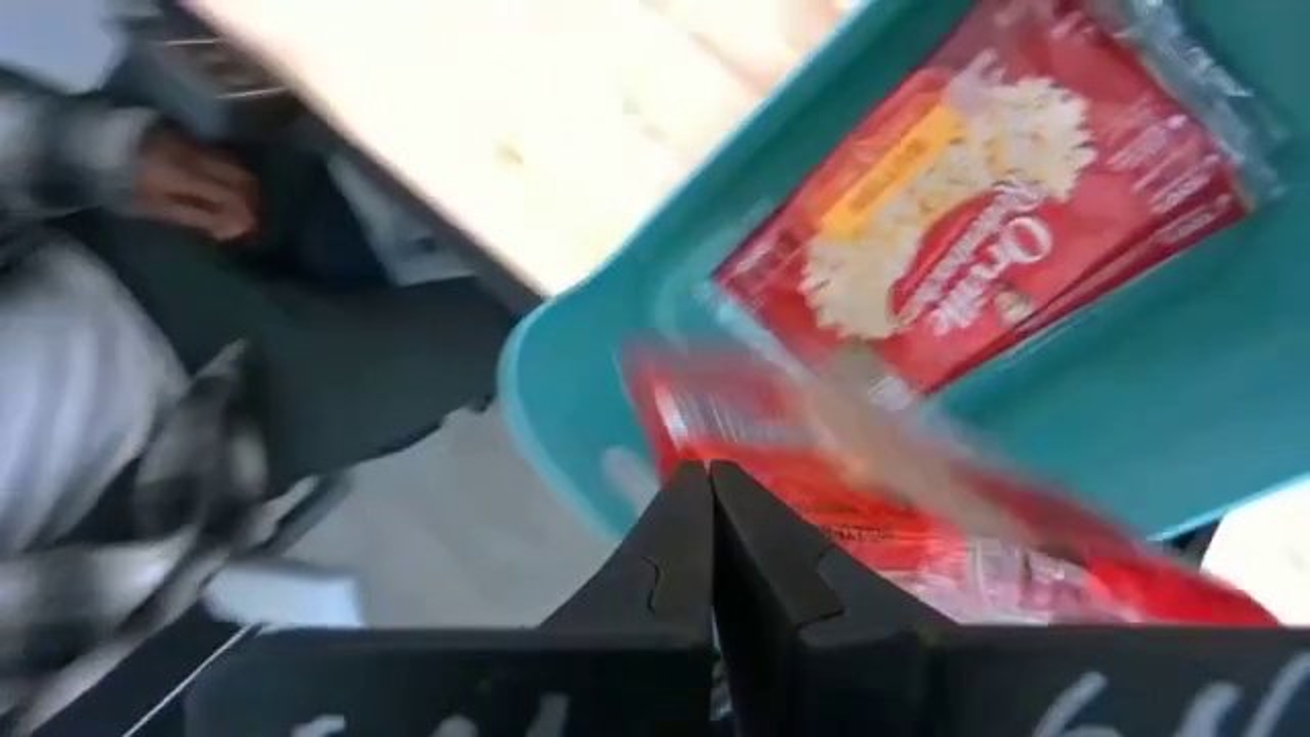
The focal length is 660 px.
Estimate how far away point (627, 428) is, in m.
0.291
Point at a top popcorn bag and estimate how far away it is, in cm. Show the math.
Pixel: (1057, 154)
Opposite edges: (917, 69), (1055, 318)
Size in the image = √((1055 - 917)² + (318 - 69)²) = 285 px
True size ≈ 11.8 cm
Depth = focal length · true size / size in the image = 660 · 11.8 / 285 = 27.3 cm
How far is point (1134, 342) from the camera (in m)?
0.264
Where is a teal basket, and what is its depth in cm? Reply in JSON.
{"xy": [1149, 402], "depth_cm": 23.9}
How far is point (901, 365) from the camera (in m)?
0.301
